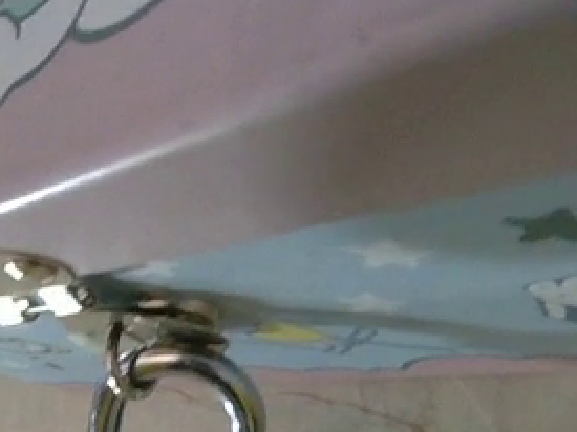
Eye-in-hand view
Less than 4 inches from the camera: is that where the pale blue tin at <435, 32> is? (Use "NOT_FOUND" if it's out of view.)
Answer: Yes.
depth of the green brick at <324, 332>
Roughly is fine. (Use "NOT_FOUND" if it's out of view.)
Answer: NOT_FOUND
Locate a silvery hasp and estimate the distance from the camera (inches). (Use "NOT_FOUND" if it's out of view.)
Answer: <13, 284>, 3 inches
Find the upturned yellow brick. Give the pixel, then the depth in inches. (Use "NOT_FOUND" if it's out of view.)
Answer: NOT_FOUND
